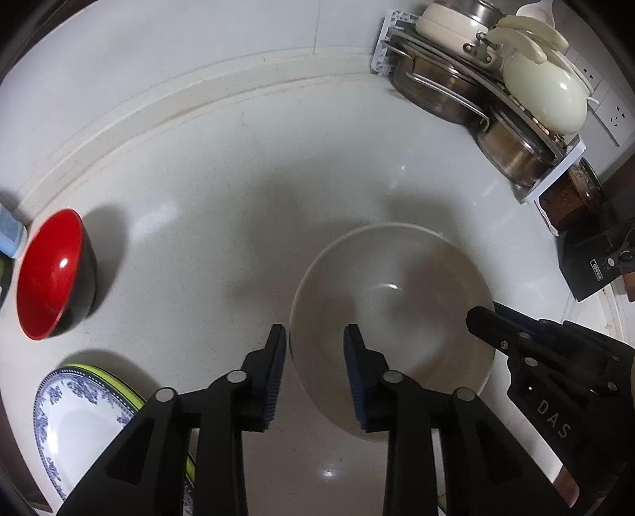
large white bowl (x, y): (397, 318)
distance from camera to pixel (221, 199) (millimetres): 218
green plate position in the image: (119, 385)
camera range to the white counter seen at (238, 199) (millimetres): 220
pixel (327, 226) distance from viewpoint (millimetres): 219
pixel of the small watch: not in this picture
